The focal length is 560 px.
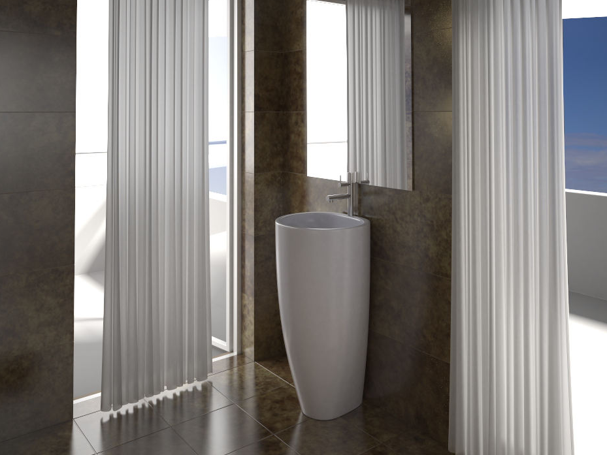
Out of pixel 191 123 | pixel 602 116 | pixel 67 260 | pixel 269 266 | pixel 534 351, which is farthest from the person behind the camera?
pixel 602 116

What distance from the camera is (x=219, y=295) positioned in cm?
364

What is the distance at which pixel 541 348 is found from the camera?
2.20 meters

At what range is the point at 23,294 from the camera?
2628mm

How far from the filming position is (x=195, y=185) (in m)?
3.03

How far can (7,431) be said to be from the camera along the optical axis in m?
2.71

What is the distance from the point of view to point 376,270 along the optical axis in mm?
2878

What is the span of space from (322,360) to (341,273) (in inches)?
16.1

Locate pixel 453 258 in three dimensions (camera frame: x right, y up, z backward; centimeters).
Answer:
(62, -12, -243)

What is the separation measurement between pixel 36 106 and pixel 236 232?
4.50 ft

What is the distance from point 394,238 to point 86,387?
5.98 ft

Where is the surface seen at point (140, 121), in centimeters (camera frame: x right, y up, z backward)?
(-81, 51, -275)

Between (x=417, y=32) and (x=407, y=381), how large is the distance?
5.24 ft

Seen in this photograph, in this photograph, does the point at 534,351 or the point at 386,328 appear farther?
the point at 386,328

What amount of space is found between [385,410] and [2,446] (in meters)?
1.70

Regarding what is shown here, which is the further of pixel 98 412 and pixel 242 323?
pixel 242 323

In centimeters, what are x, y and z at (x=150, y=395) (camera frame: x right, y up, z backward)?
(-75, -80, -303)

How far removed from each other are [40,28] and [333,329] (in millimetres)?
1900

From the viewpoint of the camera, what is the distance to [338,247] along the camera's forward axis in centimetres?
261

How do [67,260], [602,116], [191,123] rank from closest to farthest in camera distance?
[67,260]
[191,123]
[602,116]

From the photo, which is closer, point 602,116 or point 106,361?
point 106,361

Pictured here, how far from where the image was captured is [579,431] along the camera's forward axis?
2.86 metres

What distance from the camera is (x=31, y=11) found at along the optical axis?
7.83 ft
